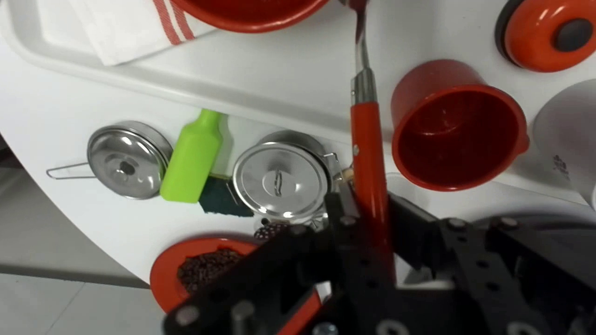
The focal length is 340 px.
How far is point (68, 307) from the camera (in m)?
0.823
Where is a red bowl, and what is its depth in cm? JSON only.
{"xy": [236, 15], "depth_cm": 24.8}
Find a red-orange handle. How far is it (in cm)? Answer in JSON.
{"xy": [367, 138], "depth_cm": 15.2}
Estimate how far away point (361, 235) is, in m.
0.119
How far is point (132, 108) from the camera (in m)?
0.365
